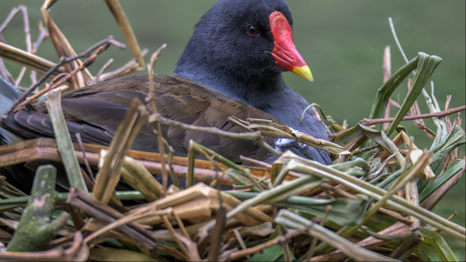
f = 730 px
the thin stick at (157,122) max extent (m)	0.075
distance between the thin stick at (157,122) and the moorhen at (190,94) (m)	0.108
